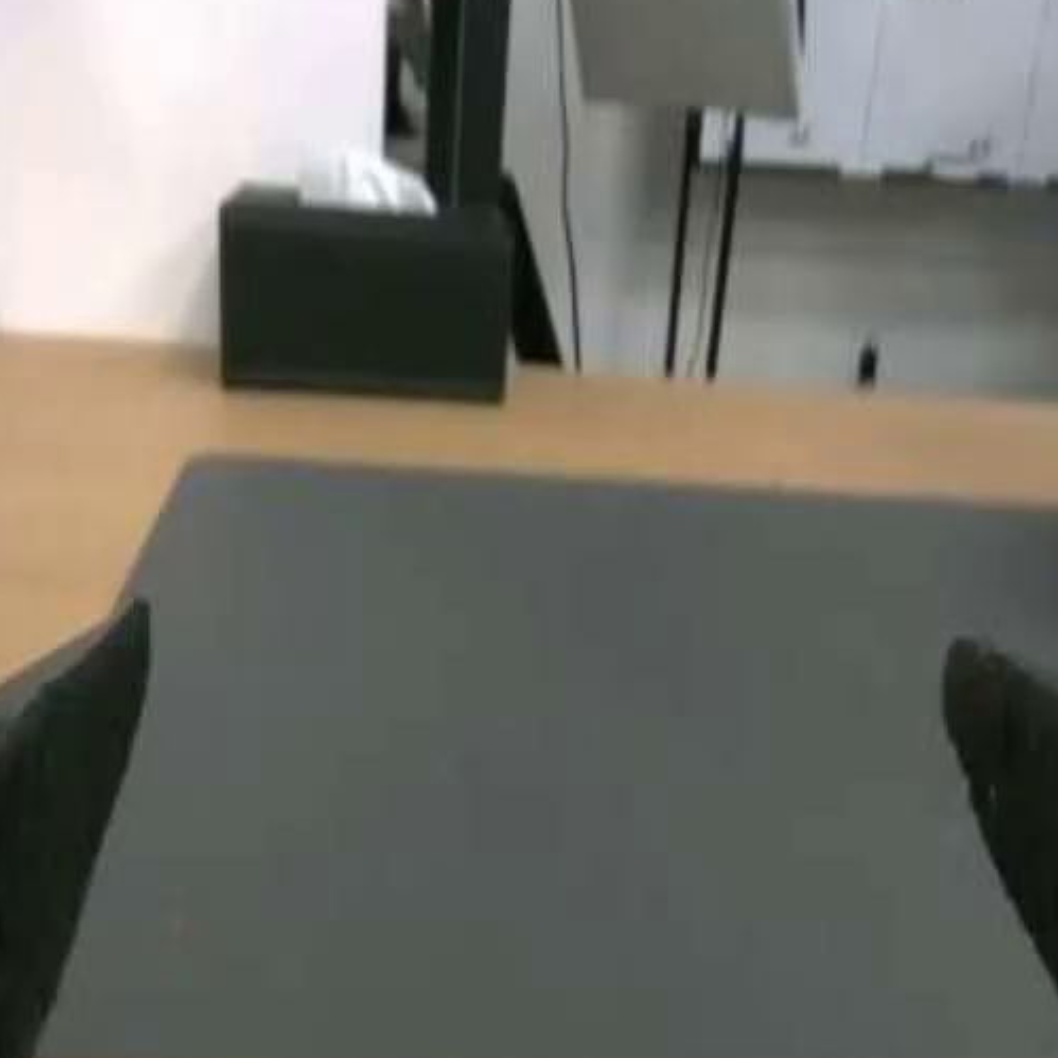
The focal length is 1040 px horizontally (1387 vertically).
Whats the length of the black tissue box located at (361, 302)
19.9 cm.

